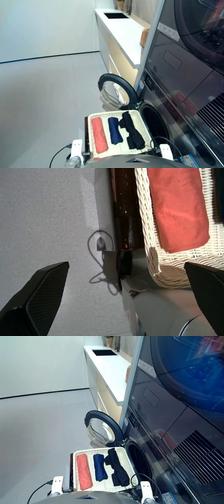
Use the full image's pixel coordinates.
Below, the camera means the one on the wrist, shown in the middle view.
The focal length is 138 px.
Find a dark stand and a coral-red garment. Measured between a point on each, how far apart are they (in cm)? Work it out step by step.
Dark stand: pixel (123, 210), depth ~ 25.7 cm
Coral-red garment: pixel (178, 206), depth ~ 23.8 cm
Gap across the image ~ 9.4 cm
Depth gap = 25.7 - 23.8 = 1.9 cm
Total distance = sqrt(gap across the image**2 + depth gap**2) = sqrt(9.4**2 + 1.9**2) = 9.6 cm
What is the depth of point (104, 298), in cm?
63.4
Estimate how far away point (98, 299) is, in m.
0.64
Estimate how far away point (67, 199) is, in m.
0.61
